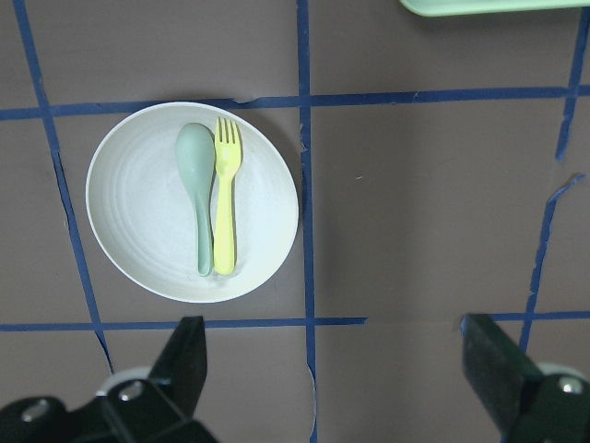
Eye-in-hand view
dist the pale-yellow fork located at column 225, row 202 to point column 132, row 339: 0.206 m
depth excess of point column 132, row 339 over point column 230, row 225: 0.065 m
depth reading for the pale-yellow fork located at column 225, row 202: 0.414 m
